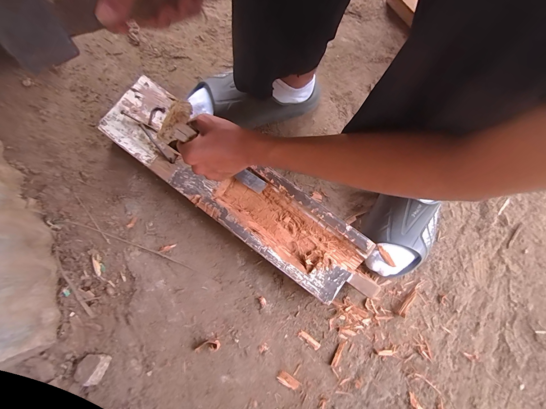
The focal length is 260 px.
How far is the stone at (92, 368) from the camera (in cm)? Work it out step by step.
Edge pixels: (100, 354), (83, 386)
Physical span ~ 6.7 cm
Span in pixels = sqrt((100 - 83)**2 + (386 - 354)**2) = 36 px
Distance = focal length * physical span / span in pixels = 260 * 6.7 / 36 = 48.4 cm
